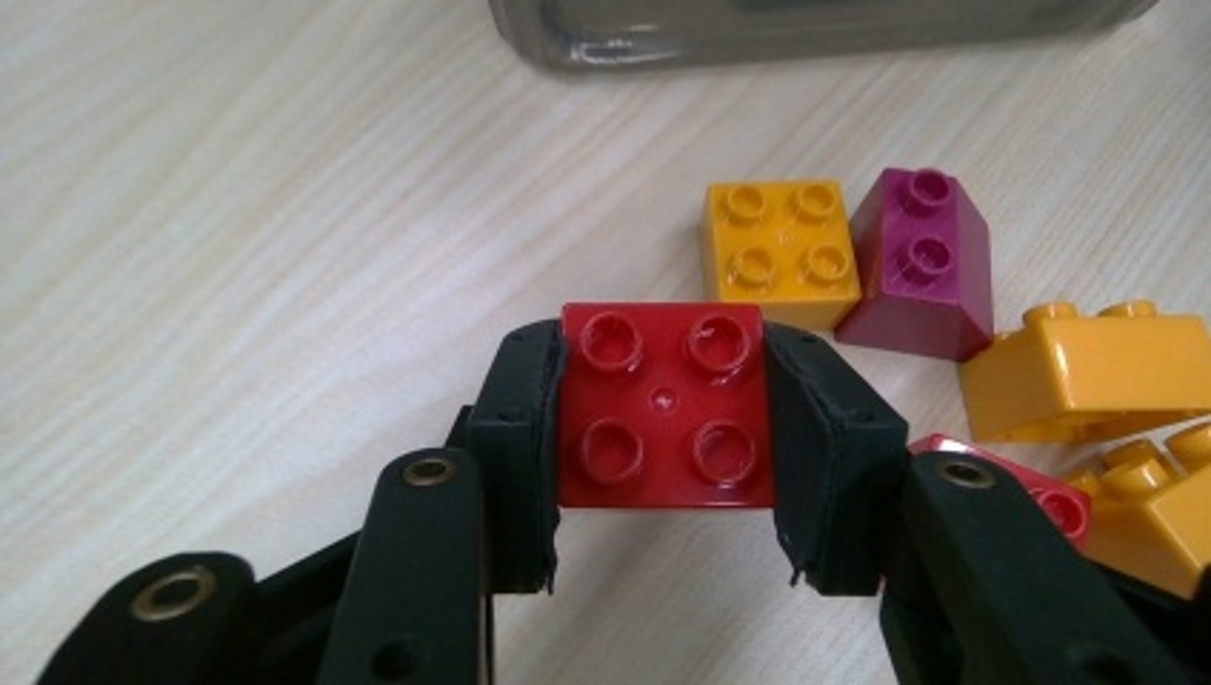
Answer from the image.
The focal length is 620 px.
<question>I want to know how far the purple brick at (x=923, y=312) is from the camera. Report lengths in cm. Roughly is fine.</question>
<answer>about 13 cm</answer>
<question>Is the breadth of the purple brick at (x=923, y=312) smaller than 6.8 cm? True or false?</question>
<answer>true</answer>
